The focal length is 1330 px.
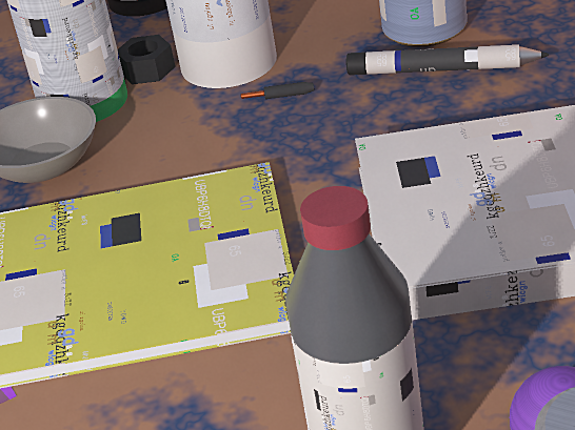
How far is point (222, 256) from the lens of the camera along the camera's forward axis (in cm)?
82.5

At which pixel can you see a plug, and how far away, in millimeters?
(282,90), 980 millimeters

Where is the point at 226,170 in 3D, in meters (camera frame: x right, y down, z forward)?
(-0.041, -0.030, 0.899)

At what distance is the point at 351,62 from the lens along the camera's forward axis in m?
0.987

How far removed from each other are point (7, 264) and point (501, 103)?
1.182 feet

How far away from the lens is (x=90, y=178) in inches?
36.80

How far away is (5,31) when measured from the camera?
3.724ft

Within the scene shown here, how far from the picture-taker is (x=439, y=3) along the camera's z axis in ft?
3.255

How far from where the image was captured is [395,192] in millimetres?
829

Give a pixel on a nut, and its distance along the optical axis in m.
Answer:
(145,59), 1.019 m

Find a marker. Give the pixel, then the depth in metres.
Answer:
[440,59], 0.974 metres

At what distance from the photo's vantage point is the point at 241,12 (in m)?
0.977

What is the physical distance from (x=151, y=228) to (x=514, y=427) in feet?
0.994

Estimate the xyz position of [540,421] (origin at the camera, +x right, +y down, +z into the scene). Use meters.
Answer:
(0.098, 0.080, 0.516)

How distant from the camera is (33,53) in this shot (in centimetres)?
96.3
